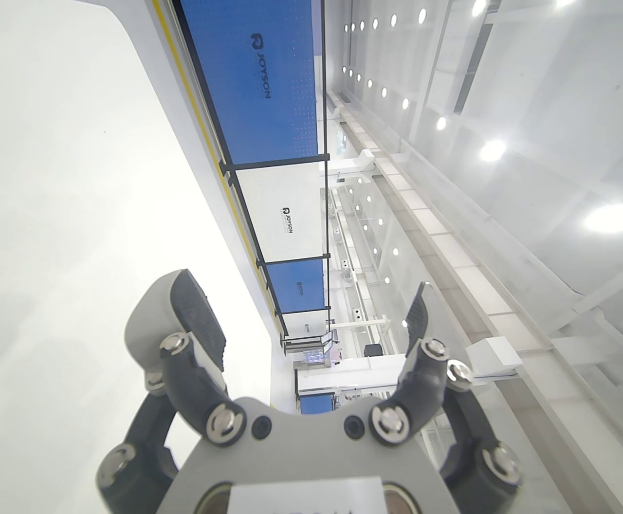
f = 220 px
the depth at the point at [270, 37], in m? The camera is 1.400 m from the point at [270, 37].
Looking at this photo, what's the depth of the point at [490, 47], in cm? 272.1 cm or so.
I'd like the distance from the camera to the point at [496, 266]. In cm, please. 314.7 cm.
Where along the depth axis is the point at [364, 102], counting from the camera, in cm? Around 602.5 cm.
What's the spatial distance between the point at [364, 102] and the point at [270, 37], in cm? Roughly 580.1 cm.
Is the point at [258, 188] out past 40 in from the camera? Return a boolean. true
